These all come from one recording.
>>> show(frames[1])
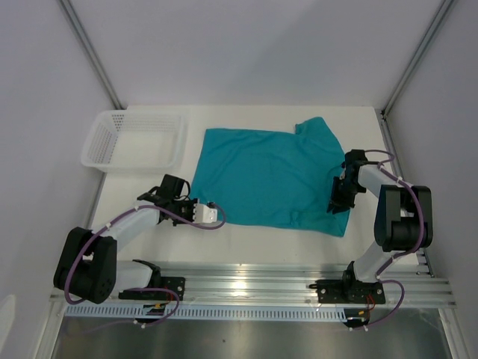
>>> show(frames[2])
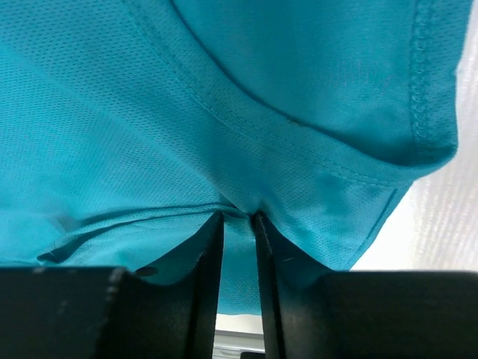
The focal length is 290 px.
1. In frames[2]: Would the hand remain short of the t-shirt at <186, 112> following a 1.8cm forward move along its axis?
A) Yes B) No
B)
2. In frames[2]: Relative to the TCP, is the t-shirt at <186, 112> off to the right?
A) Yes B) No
B)
